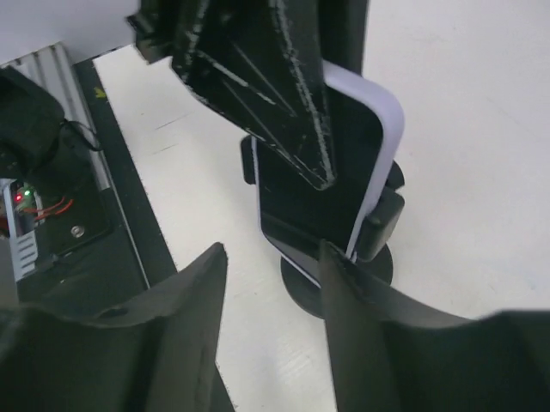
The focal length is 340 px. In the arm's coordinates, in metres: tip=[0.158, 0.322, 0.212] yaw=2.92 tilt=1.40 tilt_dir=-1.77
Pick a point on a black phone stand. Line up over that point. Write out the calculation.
Black phone stand: at (302, 289)
Going straight down, the gripper lands at: (296, 330)
Offset right in the picture ~ 0.007 m
Offset up in the picture ~ 0.034 m
Picture right, in the arm's axes = (cos(yaw), sin(yaw)) = (cos(2.92), sin(2.92)) = (-0.976, 0.220)
Picture up, in the arm's axes = (-sin(yaw), cos(yaw)) = (-0.220, -0.976)
Move = offset right * picture right + offset up * picture up = 0.007 * (-0.976, 0.220) + 0.034 * (-0.220, -0.976) = (-0.014, -0.032) m
Goal = tip + move = (0.158, 0.322) + (-0.014, -0.032) = (0.144, 0.290) m
Length of the move = sqrt((-0.014)**2 + (-0.032)**2) = 0.035 m
Lined up already (within 0.02 m)? 0.035 >= 0.02, so no
